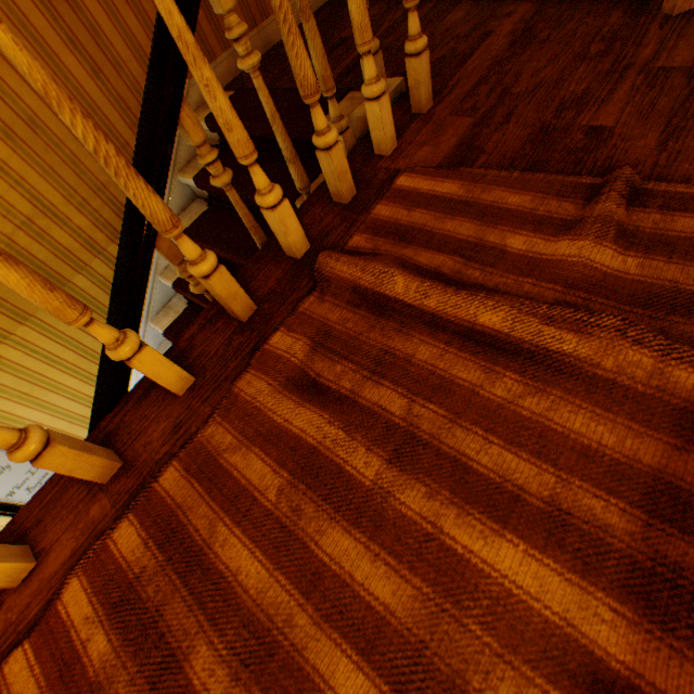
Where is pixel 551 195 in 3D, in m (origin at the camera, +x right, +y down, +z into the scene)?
(0.68, -0.51, 1.16)

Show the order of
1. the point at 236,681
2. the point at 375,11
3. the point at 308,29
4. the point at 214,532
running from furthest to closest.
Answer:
1. the point at 375,11
2. the point at 308,29
3. the point at 214,532
4. the point at 236,681

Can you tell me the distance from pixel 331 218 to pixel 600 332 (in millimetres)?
1068

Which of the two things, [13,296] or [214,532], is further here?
[13,296]

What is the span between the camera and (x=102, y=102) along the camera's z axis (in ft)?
7.30

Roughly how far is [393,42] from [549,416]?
259 cm

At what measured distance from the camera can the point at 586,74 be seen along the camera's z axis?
4.90ft

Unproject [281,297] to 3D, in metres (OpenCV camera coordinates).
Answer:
(-0.25, -0.19, 1.32)

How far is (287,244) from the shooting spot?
53.3 inches

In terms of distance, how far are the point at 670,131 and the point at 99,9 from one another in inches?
118

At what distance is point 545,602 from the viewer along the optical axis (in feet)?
2.05

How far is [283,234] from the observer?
4.29 feet

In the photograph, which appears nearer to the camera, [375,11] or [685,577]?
[685,577]

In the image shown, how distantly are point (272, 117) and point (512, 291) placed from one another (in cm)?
114

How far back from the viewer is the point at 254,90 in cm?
250

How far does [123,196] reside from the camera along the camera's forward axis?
2.50 metres

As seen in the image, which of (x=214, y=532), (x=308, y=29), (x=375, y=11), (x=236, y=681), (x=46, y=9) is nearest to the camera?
(x=236, y=681)

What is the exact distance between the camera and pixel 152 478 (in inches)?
40.8

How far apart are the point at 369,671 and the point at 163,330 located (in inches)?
111

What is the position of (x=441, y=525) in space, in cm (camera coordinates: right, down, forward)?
(20, 38, 74)

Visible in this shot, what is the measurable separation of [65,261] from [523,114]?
9.39 feet

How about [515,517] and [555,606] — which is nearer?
[555,606]

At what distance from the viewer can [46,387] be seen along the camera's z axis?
2.58m
